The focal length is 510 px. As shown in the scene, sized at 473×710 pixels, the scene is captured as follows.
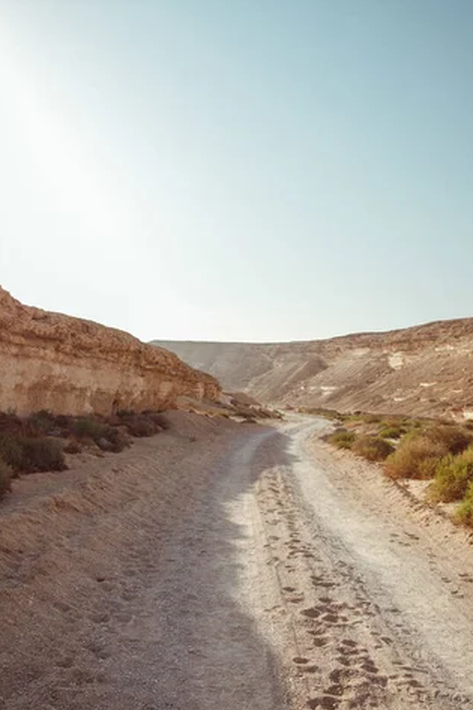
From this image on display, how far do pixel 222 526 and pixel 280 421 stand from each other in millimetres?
38618

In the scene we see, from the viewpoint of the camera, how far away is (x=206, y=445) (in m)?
22.3

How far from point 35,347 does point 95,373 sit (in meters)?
3.99

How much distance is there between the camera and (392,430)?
90.9ft

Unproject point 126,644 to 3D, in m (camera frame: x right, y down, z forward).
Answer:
(-1.01, 2.66, 4.55)

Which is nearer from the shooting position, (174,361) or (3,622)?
(3,622)

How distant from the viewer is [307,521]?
9761mm

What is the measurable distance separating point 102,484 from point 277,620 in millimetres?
5882

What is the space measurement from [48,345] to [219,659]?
13.6 m

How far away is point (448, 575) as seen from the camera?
22.7 feet

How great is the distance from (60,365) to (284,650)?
1433 centimetres

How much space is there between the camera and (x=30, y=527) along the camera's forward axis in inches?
268

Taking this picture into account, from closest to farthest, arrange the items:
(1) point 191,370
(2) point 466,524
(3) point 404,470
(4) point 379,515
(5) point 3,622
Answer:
(5) point 3,622, (2) point 466,524, (4) point 379,515, (3) point 404,470, (1) point 191,370

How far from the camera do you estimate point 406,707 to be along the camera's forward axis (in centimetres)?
372

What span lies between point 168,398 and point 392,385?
50979mm

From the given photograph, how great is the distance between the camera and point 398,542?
861cm

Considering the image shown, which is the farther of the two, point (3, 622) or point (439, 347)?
point (439, 347)

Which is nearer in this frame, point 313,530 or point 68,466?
point 313,530

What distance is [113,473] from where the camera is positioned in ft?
37.5

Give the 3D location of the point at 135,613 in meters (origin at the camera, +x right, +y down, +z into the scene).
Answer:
(-1.07, 2.74, 5.27)

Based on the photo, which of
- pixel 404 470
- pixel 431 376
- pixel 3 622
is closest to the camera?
pixel 3 622

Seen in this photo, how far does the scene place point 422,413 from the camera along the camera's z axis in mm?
55040

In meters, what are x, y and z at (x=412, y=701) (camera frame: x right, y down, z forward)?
(1.36, 2.69, 3.82)
